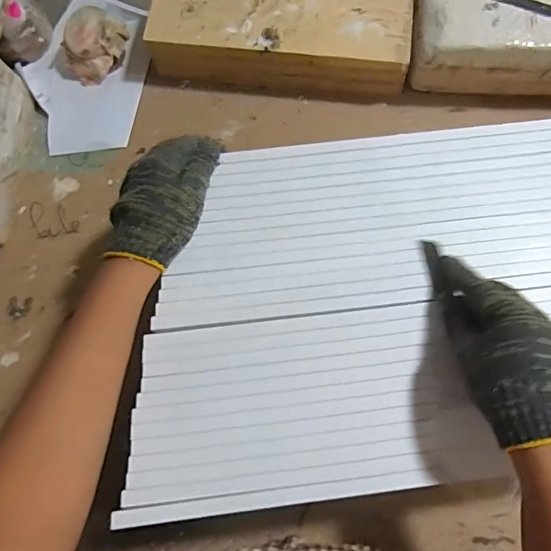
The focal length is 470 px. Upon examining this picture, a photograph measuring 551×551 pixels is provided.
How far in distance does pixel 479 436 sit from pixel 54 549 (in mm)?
328

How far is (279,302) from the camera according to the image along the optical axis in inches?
16.97

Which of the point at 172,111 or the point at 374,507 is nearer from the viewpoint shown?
the point at 374,507

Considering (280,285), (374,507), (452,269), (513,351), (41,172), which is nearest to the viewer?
(513,351)

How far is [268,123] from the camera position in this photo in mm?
624

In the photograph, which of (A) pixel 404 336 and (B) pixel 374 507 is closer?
(A) pixel 404 336

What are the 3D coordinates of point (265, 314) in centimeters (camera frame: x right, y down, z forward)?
(-0.8, 3.5, 42.8)

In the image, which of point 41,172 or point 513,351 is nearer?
point 513,351

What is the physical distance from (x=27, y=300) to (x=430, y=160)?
49.5 cm

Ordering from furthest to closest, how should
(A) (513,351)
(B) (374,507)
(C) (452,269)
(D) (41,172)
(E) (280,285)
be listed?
(D) (41,172), (B) (374,507), (E) (280,285), (C) (452,269), (A) (513,351)

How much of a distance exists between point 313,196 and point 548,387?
0.260m

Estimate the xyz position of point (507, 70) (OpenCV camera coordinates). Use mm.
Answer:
(293, -258, 550)

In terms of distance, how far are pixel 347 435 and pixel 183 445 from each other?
13.8 centimetres

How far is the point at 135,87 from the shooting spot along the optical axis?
651 millimetres

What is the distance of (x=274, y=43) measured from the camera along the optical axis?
1.867 feet

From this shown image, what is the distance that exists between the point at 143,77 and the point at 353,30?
30.1 centimetres

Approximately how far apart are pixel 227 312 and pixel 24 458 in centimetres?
18.0

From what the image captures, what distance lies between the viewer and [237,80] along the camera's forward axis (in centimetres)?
61.8

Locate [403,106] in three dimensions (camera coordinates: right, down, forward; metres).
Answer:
(0.177, -0.233, 0.615)

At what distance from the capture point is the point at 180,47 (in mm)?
591

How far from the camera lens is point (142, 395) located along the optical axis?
0.412 m

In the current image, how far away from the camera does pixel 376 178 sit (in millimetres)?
455

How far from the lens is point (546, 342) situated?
0.327m
